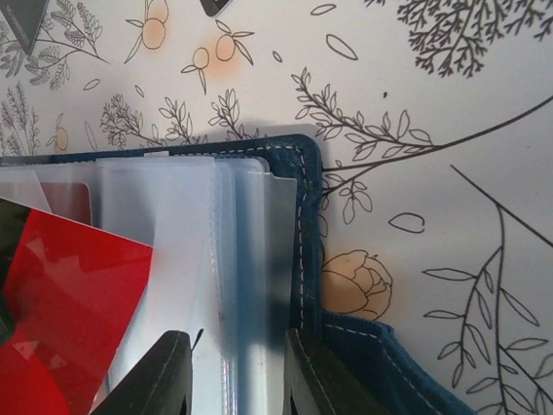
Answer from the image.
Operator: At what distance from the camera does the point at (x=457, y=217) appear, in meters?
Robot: 0.081m
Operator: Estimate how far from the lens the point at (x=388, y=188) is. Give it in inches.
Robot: 3.4in
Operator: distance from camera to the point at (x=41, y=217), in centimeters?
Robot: 10.4cm
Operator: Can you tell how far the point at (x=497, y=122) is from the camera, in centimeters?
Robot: 7.5cm
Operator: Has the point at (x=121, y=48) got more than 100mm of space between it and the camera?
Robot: yes
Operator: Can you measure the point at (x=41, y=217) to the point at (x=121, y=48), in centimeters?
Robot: 6.2cm
